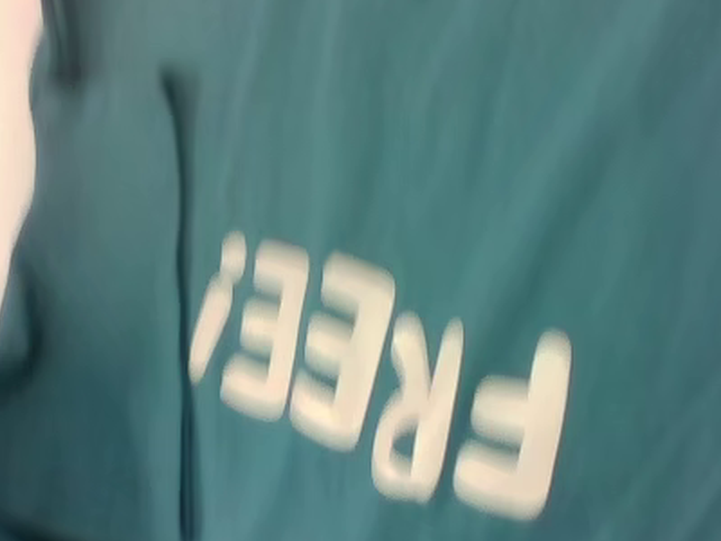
Input: The surface at column 29, row 354: how much farther than the surface at column 491, row 127?
Output: 161 mm
Input: Does the surface at column 35, row 199 appear deeper in the image than the surface at column 655, row 204? Reply YES or NO.
Output: YES
Input: The surface at column 658, row 451 and the surface at column 200, row 359: which one is nearer to the camera?
Output: the surface at column 658, row 451
